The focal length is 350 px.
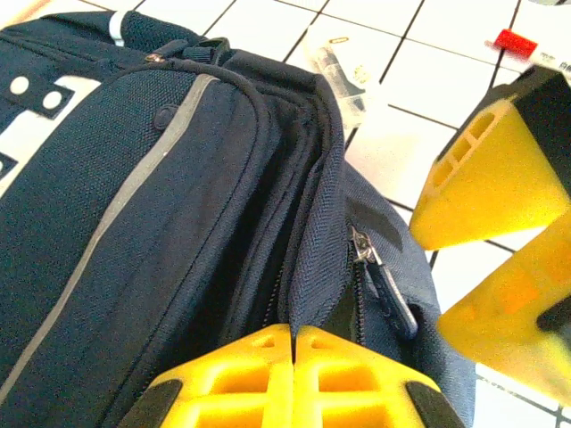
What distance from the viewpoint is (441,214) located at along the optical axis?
15.0 centimetres

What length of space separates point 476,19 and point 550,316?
0.430 meters

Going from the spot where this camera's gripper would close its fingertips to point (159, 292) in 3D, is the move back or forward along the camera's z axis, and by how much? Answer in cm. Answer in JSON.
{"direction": "forward", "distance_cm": 2.9}

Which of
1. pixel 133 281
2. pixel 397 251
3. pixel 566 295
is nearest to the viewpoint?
pixel 566 295

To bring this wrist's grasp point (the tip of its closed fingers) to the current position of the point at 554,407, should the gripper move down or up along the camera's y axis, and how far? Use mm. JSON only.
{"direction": "down", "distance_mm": 88}

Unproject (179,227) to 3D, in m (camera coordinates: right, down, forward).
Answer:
(-0.039, 0.004, 0.133)

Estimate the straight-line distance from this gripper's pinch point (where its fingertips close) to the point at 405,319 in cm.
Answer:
5.4

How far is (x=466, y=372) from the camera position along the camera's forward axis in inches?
5.24

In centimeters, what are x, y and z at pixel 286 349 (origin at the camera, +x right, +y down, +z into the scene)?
(0.1, 2.9, 7.5)

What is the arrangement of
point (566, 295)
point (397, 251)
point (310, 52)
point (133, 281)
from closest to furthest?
point (566, 295) → point (133, 281) → point (397, 251) → point (310, 52)

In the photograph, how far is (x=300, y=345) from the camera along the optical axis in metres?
0.078

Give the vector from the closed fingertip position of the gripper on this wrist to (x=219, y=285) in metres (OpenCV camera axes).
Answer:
(-0.025, -0.009, 0.032)

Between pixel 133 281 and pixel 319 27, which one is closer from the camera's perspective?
pixel 133 281

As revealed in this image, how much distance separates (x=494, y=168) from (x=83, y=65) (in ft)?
0.866

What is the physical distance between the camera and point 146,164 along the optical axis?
15.1 centimetres

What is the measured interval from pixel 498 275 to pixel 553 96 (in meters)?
0.073

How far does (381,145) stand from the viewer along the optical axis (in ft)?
1.040

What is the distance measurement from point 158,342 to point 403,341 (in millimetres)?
87

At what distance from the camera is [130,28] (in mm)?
279

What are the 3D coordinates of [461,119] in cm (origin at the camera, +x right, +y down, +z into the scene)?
(16.7, -9.1, 32.9)

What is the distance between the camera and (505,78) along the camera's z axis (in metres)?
0.351

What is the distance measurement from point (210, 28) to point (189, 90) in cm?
28.1

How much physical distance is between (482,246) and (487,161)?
0.162 metres

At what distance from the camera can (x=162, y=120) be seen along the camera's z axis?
0.160 meters

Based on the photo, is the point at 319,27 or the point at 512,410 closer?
the point at 512,410

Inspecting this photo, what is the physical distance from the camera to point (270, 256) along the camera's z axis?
110 mm

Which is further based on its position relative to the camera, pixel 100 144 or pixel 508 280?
pixel 100 144
